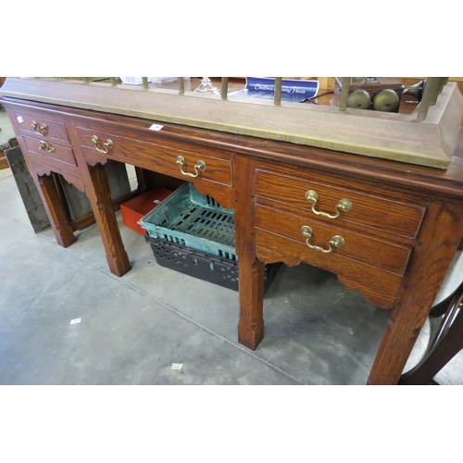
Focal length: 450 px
how far apart the green plastic crate seen at (193, 222) and the drawer front seen at (332, 198)
A. 3.2 feet
B. 1.9 feet
-> A
Quick one: depth of the green plastic crate seen at (193, 222)?
A. 12.6 feet
B. 1.6 feet
C. 3.2 feet
D. 6.4 feet
-> D
What's the spatial distance between the table leg seen at (248, 256) and the black plastic crate seen at (203, 264)?
A. 0.7 feet
B. 3.2 feet
C. 6.8 feet
D. 1.5 feet
-> D
What's the depth of the table leg seen at (248, 256) in this frame?
A. 2.9 feet
B. 4.3 feet
-> B
From where this photo was taken, how far away is the drawer front seen at (332, 198)?
A. 7.4 feet
B. 15.6 feet
C. 32.9 feet
D. 3.5 feet
-> D
